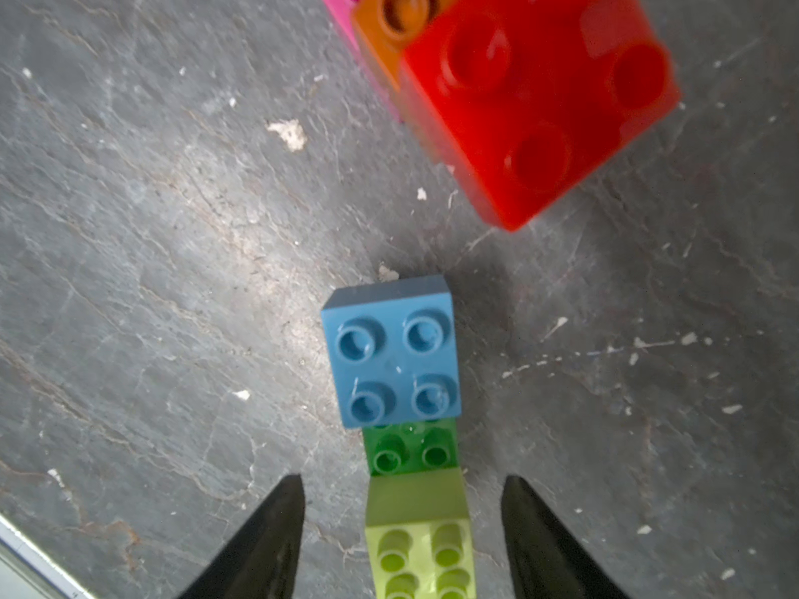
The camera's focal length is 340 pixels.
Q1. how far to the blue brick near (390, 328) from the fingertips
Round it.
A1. ~2 inches

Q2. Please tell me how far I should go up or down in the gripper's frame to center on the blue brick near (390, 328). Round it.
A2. 2 inches up

